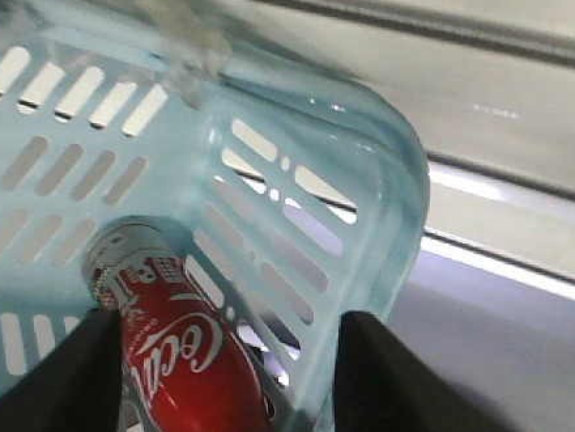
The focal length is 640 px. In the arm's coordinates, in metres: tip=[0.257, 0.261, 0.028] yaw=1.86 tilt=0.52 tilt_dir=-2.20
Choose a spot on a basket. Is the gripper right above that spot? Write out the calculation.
Basket: pixel (1, 115)
Spot straight below the gripper: (339, 287)
Gap right in the image ≈ -0.151 m
Gap up in the image ≈ 0.069 m
Image right, in the arm's axes = (cos(yaw), sin(yaw)) = (cos(1.86), sin(1.86)) = (-0.285, 0.958)
Image up, in the arm's axes = (-sin(yaw), cos(yaw)) = (-0.958, -0.285)
Move = gap right × image right + gap up × image up = -0.151 × (-0.285, 0.958) + 0.069 × (-0.958, -0.285) = (-0.023, -0.164) m
New position = tip + move = (0.257, 0.261) + (-0.023, -0.164) = (0.234, 0.097) m
Length of the move = √((-0.023)² + (-0.164)²) = 0.166 m
Lined up (within 0.02 m)? 0.166 ≥ 0.02, so no
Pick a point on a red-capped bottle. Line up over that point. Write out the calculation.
Red-capped bottle: pixel (190, 368)
Spot straight below the gripper: (339, 287)
Gap right in the image ≈ -0.060 m
Gap up in the image ≈ -0.035 m
Image right, in the arm's axes = (cos(yaw), sin(yaw)) = (cos(1.86), sin(1.86)) = (-0.285, 0.958)
Image up, in the arm's axes = (-sin(yaw), cos(yaw)) = (-0.958, -0.285)
Move = gap right × image right + gap up × image up = -0.060 × (-0.285, 0.958) + (-0.035) × (-0.958, -0.285) = (0.051, -0.048) m
New position = tip + move = (0.257, 0.261) + (0.051, -0.048) = (0.308, 0.213) m
Length of the move = √(0.051² + (-0.048)²) = 0.070 m
Lined up already (within 0.02 m)? 0.070 ≥ 0.02, so no
